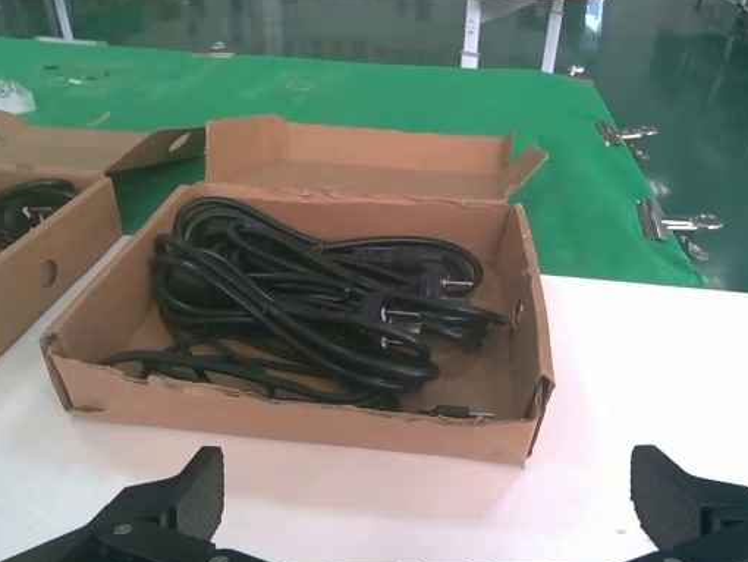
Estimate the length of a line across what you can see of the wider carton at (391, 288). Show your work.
True size ≈ 24.9 cm
Edge pixels: (114, 259), (543, 304)
Size in pixels = √((543 - 114)² + (304 - 259)²) = 431 px
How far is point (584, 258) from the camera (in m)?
0.458
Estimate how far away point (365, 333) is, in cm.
30.5
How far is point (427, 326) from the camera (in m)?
0.332
